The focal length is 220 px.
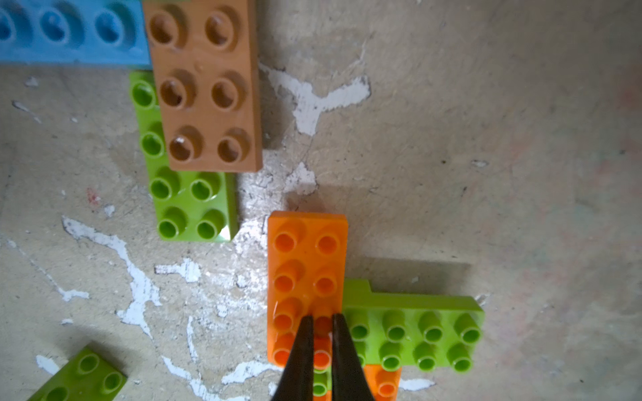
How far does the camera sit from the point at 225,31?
0.225 ft

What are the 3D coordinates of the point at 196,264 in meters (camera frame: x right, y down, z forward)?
(-0.063, 0.031, 0.116)

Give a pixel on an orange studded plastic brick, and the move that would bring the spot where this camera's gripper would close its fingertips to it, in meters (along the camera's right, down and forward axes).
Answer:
[305,250], offset (-0.006, -0.033, -0.009)

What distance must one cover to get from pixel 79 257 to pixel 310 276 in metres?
0.12

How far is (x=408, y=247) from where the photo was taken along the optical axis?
11.1 centimetres

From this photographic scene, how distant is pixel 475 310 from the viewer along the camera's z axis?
100 mm

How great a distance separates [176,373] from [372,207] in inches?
6.02

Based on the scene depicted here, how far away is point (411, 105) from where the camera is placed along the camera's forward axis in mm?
92

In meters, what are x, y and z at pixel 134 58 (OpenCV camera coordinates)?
(-0.058, -0.041, 0.070)

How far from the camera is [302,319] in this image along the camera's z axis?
8.9 cm

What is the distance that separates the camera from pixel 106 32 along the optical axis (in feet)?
0.22

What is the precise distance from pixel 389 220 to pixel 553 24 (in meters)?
0.09

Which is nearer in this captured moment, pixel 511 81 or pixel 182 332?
pixel 511 81

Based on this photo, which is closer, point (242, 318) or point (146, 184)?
point (146, 184)

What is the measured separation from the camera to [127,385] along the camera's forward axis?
0.14 m

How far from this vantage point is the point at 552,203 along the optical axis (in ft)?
0.34

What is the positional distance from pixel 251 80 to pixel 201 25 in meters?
0.02

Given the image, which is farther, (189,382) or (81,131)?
(189,382)
